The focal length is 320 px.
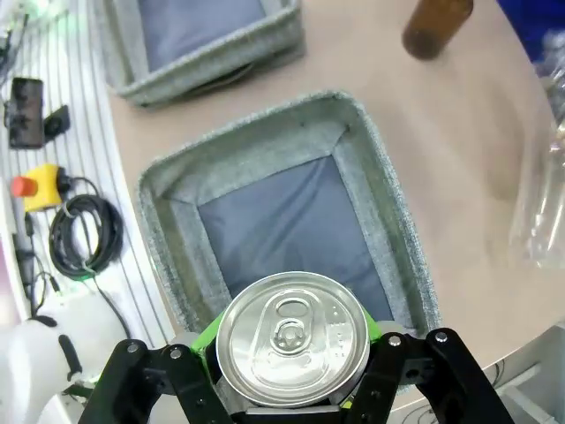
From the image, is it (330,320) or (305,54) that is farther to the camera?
(305,54)

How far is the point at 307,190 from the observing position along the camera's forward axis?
340 millimetres

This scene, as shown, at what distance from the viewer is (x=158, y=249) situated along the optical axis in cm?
27.6

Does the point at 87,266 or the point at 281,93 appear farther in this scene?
the point at 87,266

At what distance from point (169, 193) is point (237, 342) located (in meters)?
0.25

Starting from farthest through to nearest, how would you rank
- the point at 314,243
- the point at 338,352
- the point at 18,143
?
the point at 18,143, the point at 314,243, the point at 338,352

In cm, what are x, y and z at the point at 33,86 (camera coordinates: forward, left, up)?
(43.4, 47.3, 25.2)

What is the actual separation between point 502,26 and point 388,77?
23.7 cm

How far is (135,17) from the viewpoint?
34.5cm

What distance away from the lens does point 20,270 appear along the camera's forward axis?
0.49 m

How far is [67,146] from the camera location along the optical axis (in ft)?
1.68

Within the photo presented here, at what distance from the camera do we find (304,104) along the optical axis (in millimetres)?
272

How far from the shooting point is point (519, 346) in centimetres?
33.5

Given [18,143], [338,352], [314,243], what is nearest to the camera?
[338,352]

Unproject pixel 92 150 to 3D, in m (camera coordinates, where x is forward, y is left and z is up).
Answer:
(0.509, 0.353, 0.127)

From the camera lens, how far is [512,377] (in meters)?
1.05

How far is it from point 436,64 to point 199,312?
1.327ft

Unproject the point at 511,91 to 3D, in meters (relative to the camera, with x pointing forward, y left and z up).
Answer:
(0.337, -0.315, 0.177)

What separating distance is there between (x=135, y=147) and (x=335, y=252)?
26.5 cm

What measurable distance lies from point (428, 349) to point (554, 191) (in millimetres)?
416

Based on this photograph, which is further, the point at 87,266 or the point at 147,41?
the point at 87,266

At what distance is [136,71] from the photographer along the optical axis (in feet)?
1.11

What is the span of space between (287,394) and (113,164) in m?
0.53
